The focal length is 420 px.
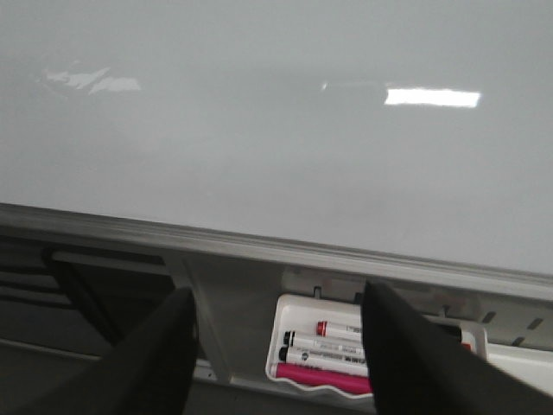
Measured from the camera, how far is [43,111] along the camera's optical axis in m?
0.313

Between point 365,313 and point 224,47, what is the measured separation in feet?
0.714

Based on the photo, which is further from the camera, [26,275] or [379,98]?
[26,275]

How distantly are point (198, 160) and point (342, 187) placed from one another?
0.103m

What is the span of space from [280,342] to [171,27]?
0.963 ft

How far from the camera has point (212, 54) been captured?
0.918 ft

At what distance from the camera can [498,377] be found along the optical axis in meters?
0.070

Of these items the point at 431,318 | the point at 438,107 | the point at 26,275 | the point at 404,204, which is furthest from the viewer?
the point at 26,275

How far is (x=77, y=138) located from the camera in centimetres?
31.4

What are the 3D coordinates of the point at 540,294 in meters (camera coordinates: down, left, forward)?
(0.062, -0.169, 0.277)

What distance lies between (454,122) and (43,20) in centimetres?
28.4

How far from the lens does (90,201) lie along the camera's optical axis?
32.6cm

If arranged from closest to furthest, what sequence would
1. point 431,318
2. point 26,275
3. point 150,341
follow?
point 150,341, point 431,318, point 26,275

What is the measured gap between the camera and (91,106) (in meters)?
0.306

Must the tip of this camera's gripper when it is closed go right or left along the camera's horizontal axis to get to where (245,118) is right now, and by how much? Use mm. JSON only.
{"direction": "left", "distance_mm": 24}

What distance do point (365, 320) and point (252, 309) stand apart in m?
0.370

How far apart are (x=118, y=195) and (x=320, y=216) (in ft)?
0.502

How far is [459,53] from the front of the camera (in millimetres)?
251

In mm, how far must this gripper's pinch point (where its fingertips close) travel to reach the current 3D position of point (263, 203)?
186

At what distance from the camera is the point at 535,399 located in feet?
0.208

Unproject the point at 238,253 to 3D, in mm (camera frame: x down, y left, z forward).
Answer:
(40, 31, 308)

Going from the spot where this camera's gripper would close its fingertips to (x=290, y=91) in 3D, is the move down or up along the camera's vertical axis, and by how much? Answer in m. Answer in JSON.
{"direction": "up", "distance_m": 0.102}

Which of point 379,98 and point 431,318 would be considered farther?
point 431,318

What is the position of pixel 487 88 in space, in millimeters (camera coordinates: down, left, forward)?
(-65, -123, 253)

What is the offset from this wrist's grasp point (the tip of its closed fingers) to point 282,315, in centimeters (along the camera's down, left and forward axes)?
(8.4, -0.2, 30.4)

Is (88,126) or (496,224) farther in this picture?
(88,126)

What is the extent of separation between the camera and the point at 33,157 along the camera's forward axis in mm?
325
